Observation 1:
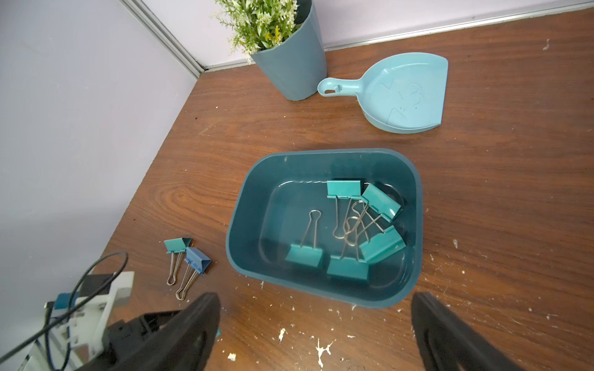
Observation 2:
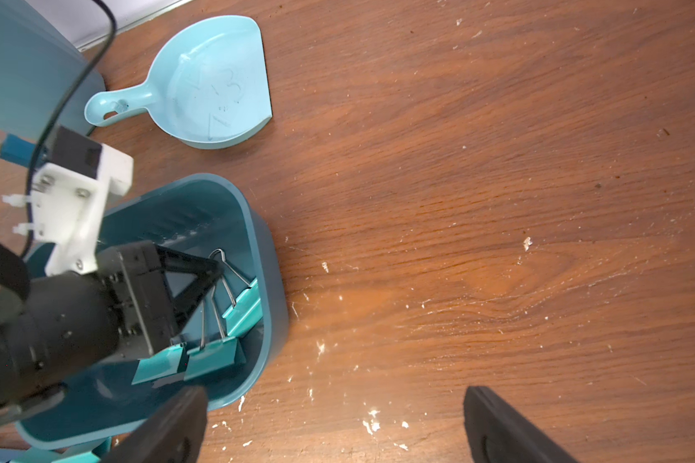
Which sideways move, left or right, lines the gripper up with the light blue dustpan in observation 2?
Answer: left
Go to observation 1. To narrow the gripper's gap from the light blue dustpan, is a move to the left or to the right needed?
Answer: right
